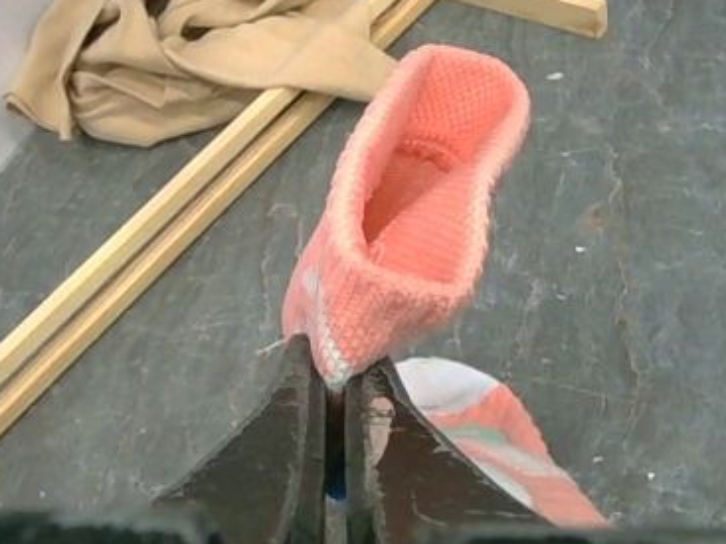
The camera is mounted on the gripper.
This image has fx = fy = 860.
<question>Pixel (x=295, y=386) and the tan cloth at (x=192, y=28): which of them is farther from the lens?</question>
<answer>the tan cloth at (x=192, y=28)</answer>
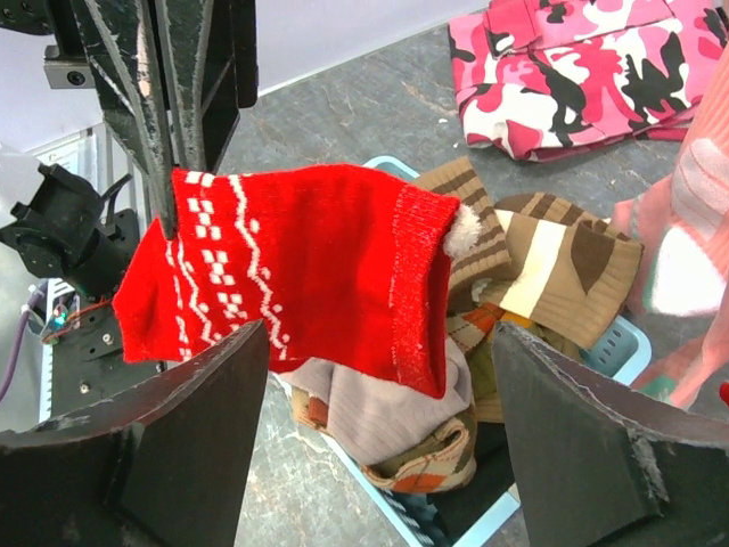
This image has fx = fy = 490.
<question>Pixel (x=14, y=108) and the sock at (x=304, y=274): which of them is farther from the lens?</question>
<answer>pixel (x=14, y=108)</answer>
